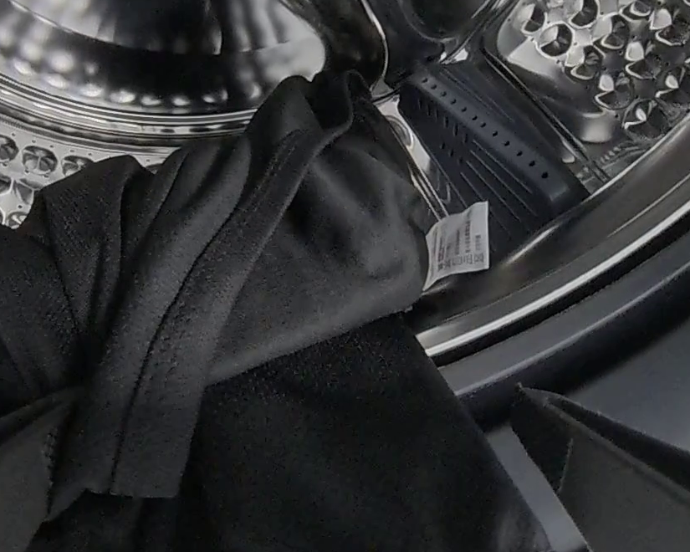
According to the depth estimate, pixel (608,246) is 134 millimeters from the camera.
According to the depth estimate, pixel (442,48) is 306 millimeters from the camera.
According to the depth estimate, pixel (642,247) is 130 millimeters from the camera.
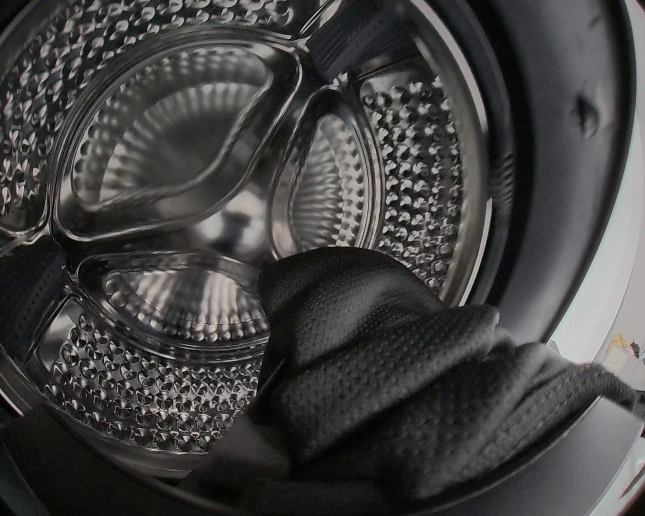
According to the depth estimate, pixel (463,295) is 275 millimeters from the camera.
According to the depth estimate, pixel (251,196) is 224 millimeters from the camera.
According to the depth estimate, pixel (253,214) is 234 millimeters from the camera.
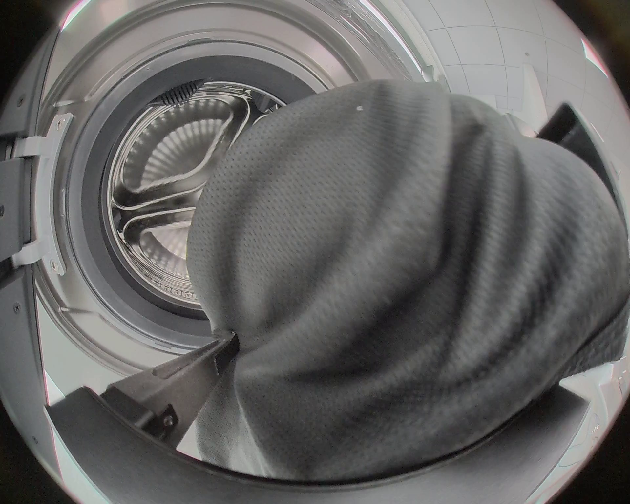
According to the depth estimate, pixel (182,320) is 159 millimeters from the camera.
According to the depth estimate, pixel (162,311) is 146 millimeters from the camera.
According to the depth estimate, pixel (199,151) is 304 millimeters from the camera.
